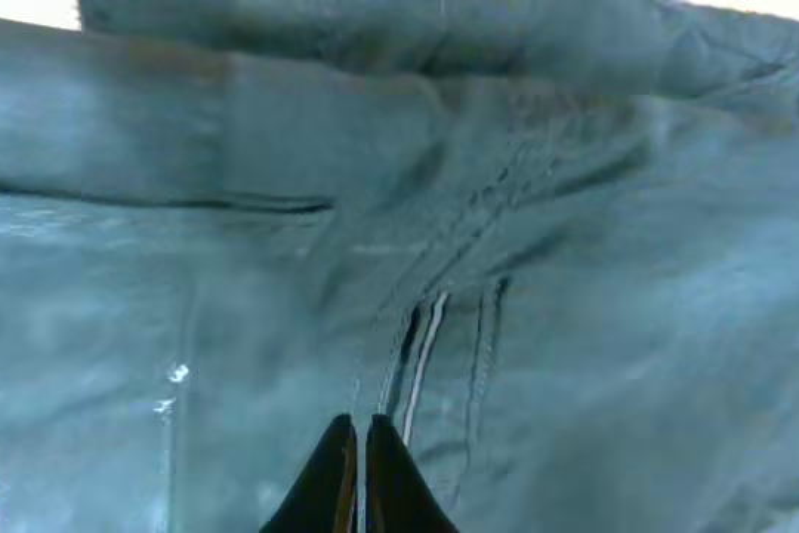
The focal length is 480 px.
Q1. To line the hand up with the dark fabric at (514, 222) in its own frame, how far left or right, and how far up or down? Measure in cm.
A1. 4.4 centimetres right, 2.2 centimetres up.

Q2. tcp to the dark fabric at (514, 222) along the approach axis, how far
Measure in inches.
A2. 2.4 inches.

